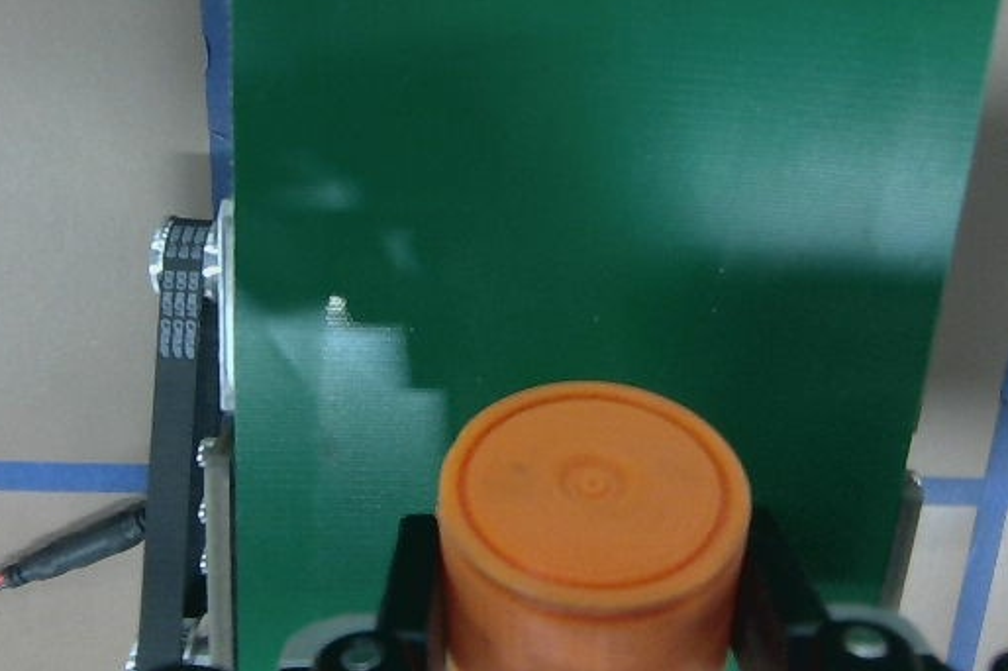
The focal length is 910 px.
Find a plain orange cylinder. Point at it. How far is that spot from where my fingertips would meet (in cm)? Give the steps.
Where the fingertips would meet: at (581, 563), depth ~ 16.0 cm
Plain orange cylinder: at (595, 509), depth ~ 13.8 cm
Ahead = object depth - fingertip depth = 13.8 - 16.0 = -2.2 cm
Right of the fingertips ~ 0.0 cm
Down from the fingertips ~ -1.6 cm
Distance = sqrt(ahead**2 + right**2 + down**2) = sqrt((-2.2)**2 + 0.0**2 + (-1.6)**2) = 2.7 cm
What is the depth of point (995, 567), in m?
0.297
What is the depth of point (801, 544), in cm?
20.7
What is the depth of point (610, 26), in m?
0.177
